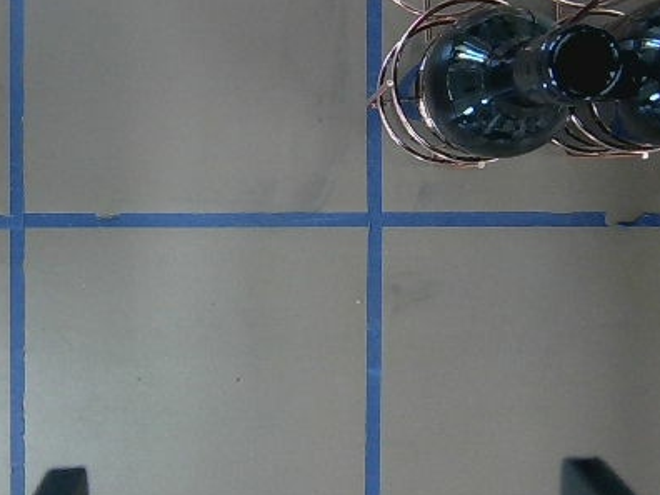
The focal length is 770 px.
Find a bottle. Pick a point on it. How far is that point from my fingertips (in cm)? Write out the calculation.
Where the fingertips would meet: at (320, 482), depth ≈ 16.0 cm
Bottle: at (500, 79), depth ≈ 32.6 cm
Forward = object depth - fingertip depth = 32.6 - 16.0 = 16.6 cm
Right of the fingertips ≈ 8.7 cm
Down from the fingertips ≈ -10.8 cm
Distance = sqrt(forward^2 + right^2 + down^2) = sqrt(16.6^2 + 8.7^2 + (-10.8)^2) = 21.6 cm
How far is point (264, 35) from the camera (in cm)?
52.2
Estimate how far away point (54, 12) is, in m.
0.525
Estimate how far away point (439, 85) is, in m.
0.359
